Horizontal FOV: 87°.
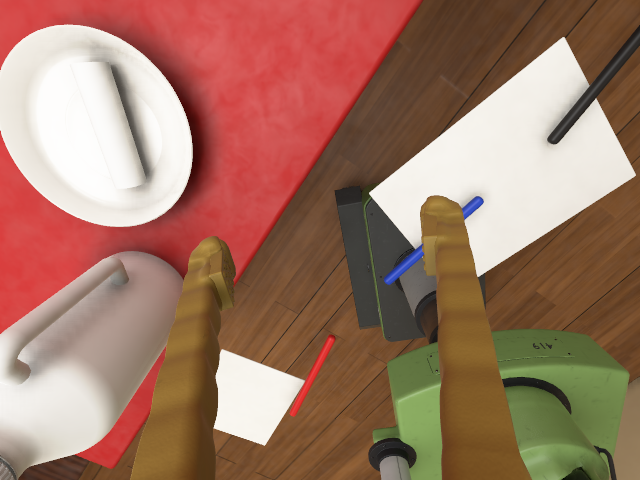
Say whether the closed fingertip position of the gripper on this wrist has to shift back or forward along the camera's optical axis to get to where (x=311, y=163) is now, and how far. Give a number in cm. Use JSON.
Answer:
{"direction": "forward", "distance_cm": 33.7}

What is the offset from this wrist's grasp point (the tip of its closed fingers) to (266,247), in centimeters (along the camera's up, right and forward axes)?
(-3.3, -22.7, 123.3)

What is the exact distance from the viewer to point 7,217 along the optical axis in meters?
0.557

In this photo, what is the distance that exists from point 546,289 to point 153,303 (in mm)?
1562

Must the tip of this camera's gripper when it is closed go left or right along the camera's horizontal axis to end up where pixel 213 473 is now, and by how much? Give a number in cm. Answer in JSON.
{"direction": "left", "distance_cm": 2.5}

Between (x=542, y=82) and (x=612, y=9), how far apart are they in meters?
0.997

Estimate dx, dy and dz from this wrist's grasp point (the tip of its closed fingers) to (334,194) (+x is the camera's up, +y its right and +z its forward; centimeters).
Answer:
(17.7, 5.5, 113.6)

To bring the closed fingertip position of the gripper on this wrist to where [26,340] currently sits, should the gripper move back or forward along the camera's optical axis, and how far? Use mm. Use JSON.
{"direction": "forward", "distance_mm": 136}

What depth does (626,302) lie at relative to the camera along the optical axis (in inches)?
57.85

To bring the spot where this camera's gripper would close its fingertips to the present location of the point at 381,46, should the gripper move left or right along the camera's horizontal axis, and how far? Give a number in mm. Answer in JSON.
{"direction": "right", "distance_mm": 80}

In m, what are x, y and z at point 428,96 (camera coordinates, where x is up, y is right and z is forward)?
(0.498, 0.377, 1.163)

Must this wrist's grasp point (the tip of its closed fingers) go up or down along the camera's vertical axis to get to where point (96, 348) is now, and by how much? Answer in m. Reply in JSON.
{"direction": "down", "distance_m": 0.128}

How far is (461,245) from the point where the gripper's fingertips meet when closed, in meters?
0.071

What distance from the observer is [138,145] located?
0.498 m

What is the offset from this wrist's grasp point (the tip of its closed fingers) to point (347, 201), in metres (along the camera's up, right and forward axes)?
(0.134, 0.094, 1.001)

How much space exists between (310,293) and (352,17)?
1184 mm

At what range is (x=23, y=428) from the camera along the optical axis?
0.334 metres

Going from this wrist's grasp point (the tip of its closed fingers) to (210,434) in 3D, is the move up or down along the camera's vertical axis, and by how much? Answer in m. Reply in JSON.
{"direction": "down", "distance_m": 0.048}

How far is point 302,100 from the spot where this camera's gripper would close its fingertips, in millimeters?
361

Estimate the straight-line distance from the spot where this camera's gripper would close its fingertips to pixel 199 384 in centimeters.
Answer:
10.2
